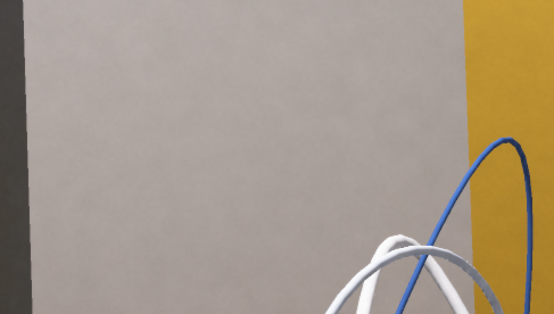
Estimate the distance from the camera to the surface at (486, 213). 199 cm
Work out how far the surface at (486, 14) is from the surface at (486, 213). 28 cm
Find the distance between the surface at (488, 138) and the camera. 199 cm
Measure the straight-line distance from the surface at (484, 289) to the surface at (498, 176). 99 cm
